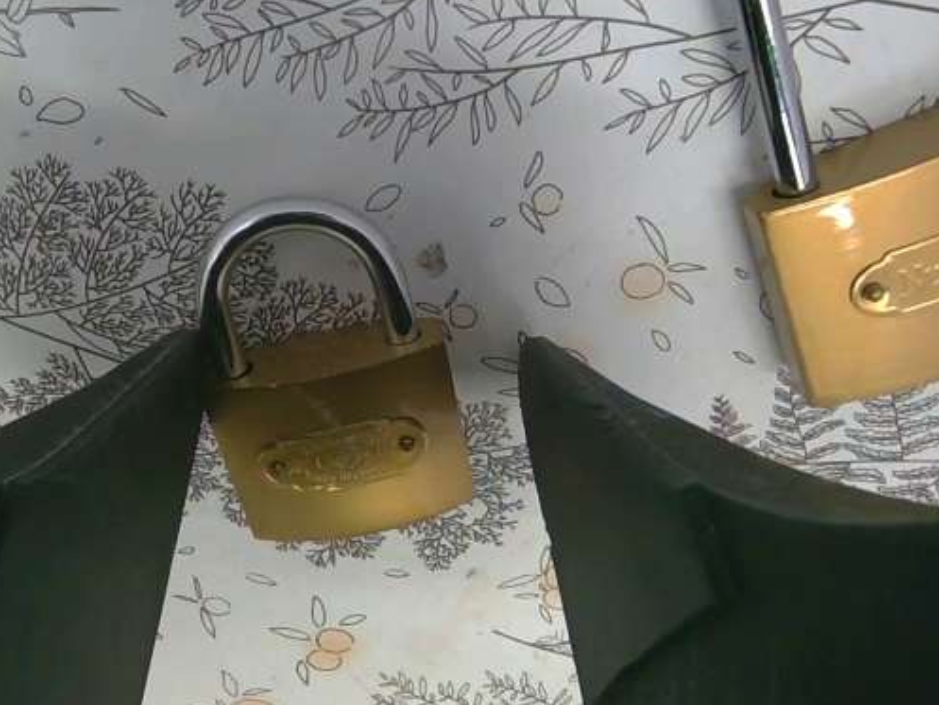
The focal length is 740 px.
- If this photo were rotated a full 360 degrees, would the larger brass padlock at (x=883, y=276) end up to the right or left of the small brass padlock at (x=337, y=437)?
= right
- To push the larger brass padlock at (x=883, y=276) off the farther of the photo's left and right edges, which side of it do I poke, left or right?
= right
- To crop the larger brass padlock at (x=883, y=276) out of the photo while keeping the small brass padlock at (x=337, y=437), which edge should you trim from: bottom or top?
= top
